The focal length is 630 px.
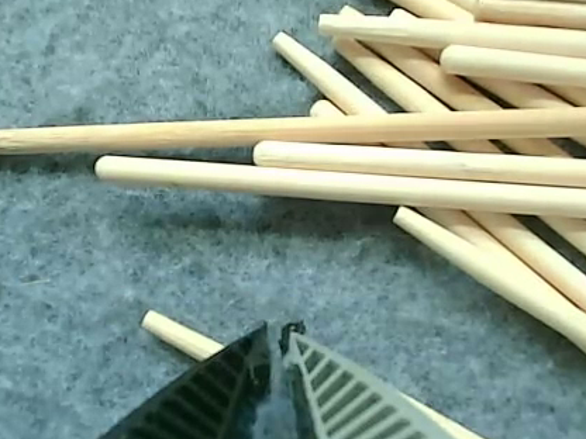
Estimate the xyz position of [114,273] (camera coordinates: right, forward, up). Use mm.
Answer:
(-39, 139, -12)

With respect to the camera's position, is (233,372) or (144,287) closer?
(233,372)

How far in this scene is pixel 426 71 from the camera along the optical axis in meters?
0.134

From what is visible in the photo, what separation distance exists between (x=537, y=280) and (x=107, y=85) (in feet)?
0.332

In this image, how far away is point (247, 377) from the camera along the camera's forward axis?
0.356 feet

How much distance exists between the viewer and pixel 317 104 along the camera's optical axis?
0.137 meters

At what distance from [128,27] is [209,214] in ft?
0.152

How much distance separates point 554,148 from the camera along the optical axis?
130 millimetres

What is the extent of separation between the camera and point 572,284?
0.126m

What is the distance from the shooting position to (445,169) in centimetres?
12.5

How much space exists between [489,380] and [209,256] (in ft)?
0.211

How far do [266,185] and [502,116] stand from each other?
1.90 inches

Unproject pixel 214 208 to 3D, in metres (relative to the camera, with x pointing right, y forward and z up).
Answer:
(-0.017, 0.139, 0.002)

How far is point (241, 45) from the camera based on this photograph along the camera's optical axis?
0.469 feet

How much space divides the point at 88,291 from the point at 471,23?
0.323 feet

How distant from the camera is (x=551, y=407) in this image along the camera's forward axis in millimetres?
128

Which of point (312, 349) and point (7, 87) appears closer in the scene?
point (312, 349)

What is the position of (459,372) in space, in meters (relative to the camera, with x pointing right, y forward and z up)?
(0.035, 0.130, -0.032)

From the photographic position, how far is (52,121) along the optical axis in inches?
5.70
